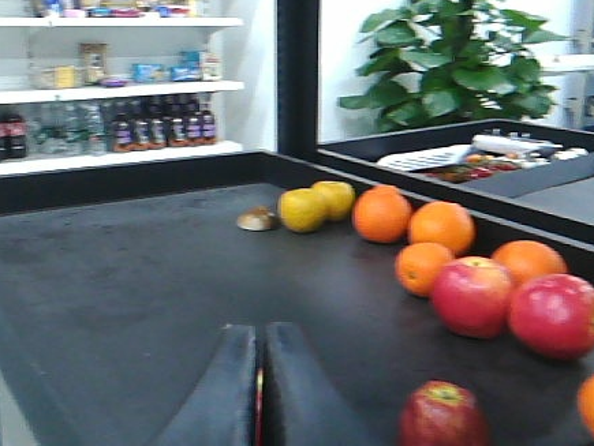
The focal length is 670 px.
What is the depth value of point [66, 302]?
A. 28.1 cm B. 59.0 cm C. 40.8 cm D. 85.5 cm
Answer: D
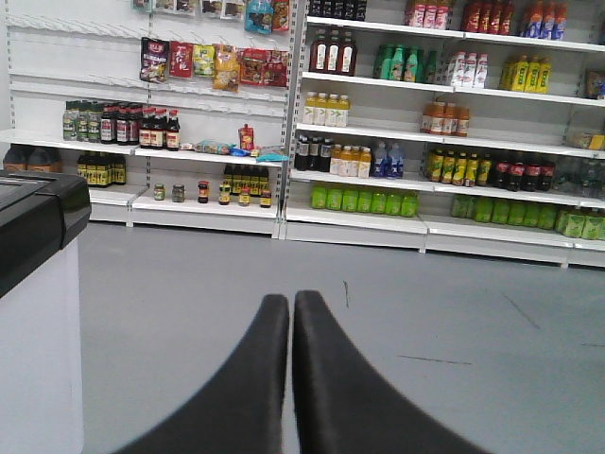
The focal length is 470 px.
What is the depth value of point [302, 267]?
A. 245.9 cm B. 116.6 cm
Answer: A
